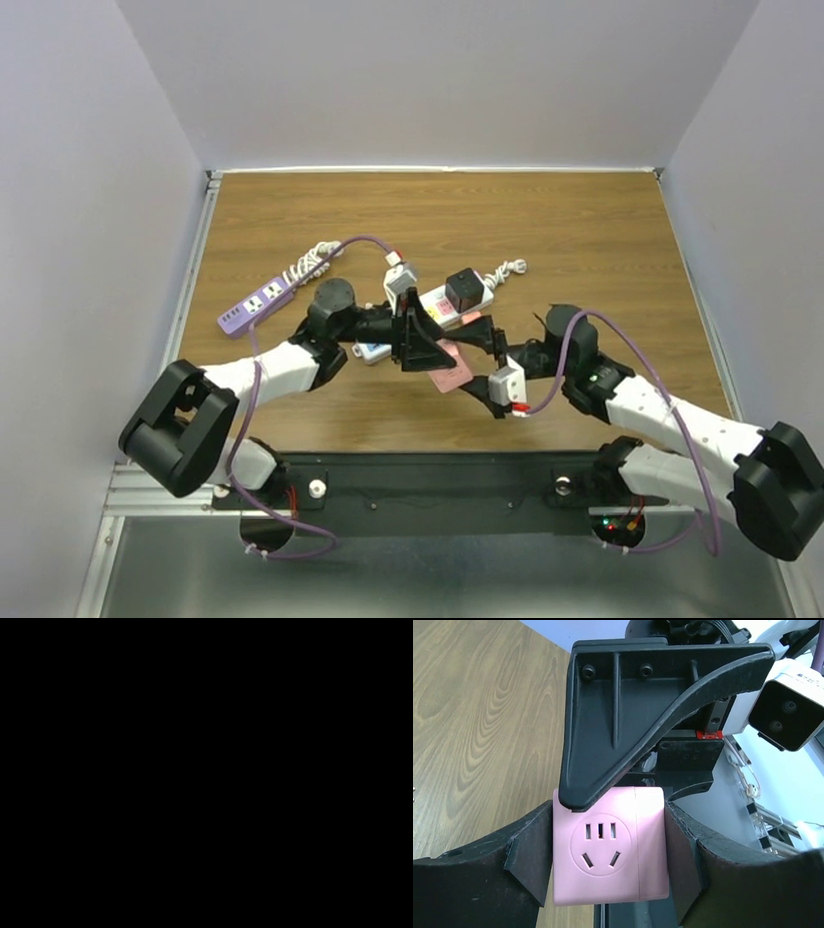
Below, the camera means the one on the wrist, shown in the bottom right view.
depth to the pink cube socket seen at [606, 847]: 12.8 cm.
